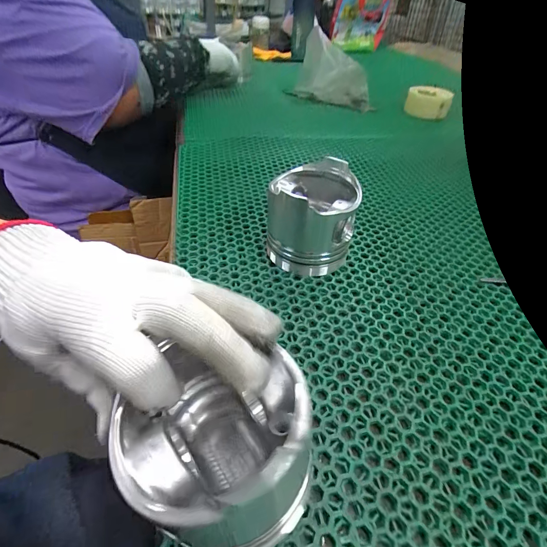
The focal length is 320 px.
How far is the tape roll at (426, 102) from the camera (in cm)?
74.1
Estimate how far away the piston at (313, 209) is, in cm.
33.2
